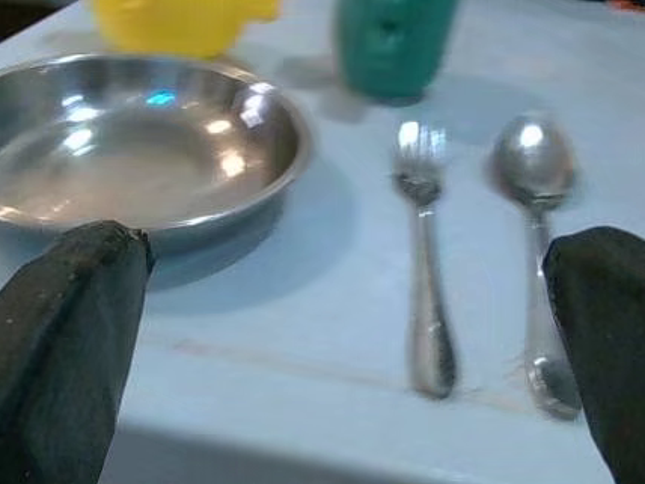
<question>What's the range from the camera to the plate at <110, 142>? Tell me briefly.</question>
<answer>I'd say 28.7 centimetres.</answer>
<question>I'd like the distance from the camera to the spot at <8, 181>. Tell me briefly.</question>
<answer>Roughly 24.8 centimetres.</answer>
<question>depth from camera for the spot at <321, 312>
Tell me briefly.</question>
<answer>It's 22.0 centimetres away.</answer>
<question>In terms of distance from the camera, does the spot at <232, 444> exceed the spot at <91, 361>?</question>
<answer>yep</answer>
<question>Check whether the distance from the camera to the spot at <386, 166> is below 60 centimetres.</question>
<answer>yep</answer>
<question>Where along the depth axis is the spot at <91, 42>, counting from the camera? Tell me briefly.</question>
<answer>Depth: 41.2 centimetres.</answer>
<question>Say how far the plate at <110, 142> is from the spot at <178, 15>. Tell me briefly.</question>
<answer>I'd say 9.6 centimetres.</answer>
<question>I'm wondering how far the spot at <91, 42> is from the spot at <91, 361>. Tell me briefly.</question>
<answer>My estimate is 39.5 centimetres.</answer>
